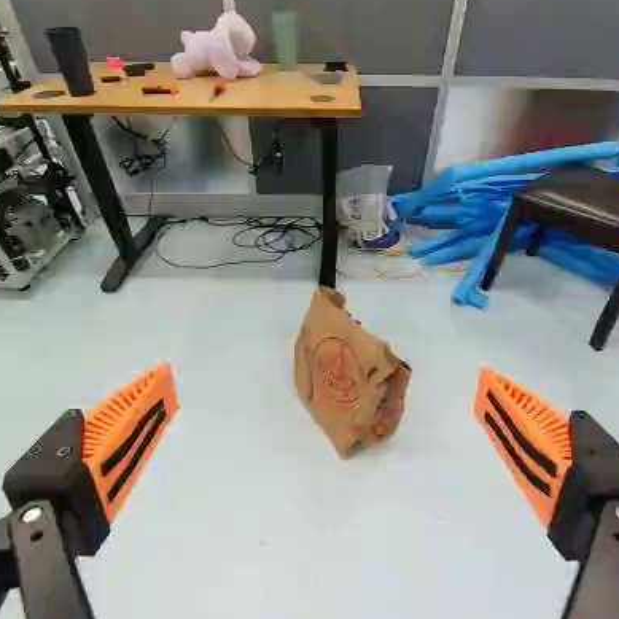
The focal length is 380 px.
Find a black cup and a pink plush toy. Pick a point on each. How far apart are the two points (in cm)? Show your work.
Black cup: pixel (72, 59), depth ≈ 107.9 cm
Pink plush toy: pixel (217, 46), depth ≈ 120.4 cm
Offset in the image plane ≈ 40.1 cm
Depth offset = 120.4 - 107.9 = 12.5 cm
Total distance = √(offset in the image plane² + depth offset²) = √(40.1² + 12.5²) = 42.0 cm
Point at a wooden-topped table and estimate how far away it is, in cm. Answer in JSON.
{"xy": [185, 99], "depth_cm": 110.8}
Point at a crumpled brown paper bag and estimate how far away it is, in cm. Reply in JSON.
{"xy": [346, 377], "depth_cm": 99.8}
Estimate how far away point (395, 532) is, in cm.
89.3
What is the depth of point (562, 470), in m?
0.118
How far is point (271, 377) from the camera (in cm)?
122.7
